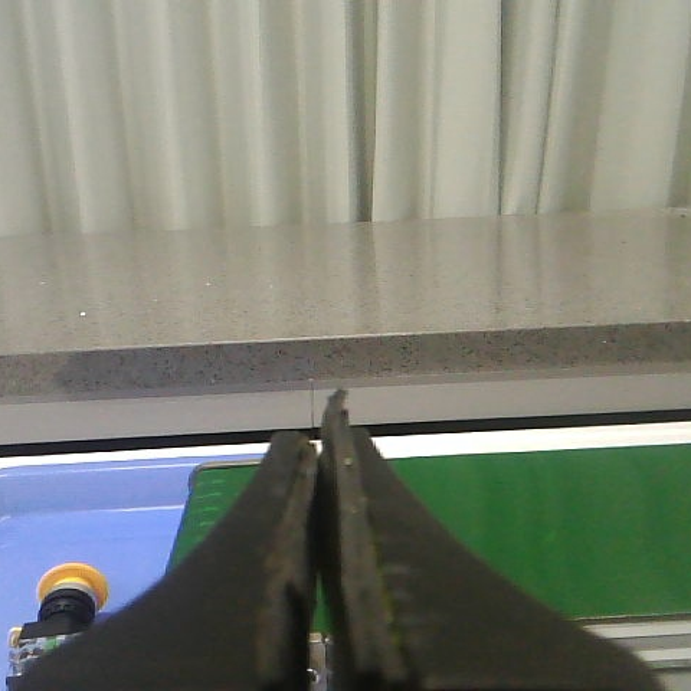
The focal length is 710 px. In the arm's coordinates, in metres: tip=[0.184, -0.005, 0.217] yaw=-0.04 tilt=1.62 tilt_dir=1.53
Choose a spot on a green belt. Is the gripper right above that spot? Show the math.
Green belt: at (576, 524)
Where the gripper would land: below the image
Gap right in the image ~ 0.130 m
Gap up in the image ~ 0.213 m
Image right, in the arm's axes = (cos(yaw), sin(yaw)) = (cos(-0.04), sin(-0.04)) = (0.999, -0.040)
Image up, in the arm's axes = (-sin(yaw), cos(yaw)) = (0.040, 0.999)
Move = gap right * image right + gap up * image up = 0.130 * (0.999, -0.040) + 0.213 * (0.040, 0.999) = (0.138, 0.208) m
Goal = tip + move = (0.184, -0.005) + (0.138, 0.208) = (0.322, 0.203) m
Length of the move = sqrt(0.138**2 + 0.208**2) = 0.250 m
Lined up (within 0.02 m)? 0.250 >= 0.02, so no
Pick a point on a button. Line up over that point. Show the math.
Button: at (69, 579)
Where the gripper would land: below the image
Gap right in the image ~ -0.142 m
Gap up in the image ~ 0.236 m
Image right, in the arm's axes = (cos(yaw), sin(yaw)) = (cos(-0.04), sin(-0.04)) = (0.999, -0.040)
Image up, in the arm's axes = (-sin(yaw), cos(yaw)) = (0.040, 0.999)
Move = gap right * image right + gap up * image up = -0.142 * (0.999, -0.040) + 0.236 * (0.040, 0.999) = (-0.132, 0.241) m
Goal = tip + move = (0.184, -0.005) + (-0.132, 0.241) = (0.052, 0.236) m
Length of the move = sqrt((-0.132)**2 + 0.241**2) = 0.275 m
Lined up before the move (within 0.02 m)? 0.275 >= 0.02, so no
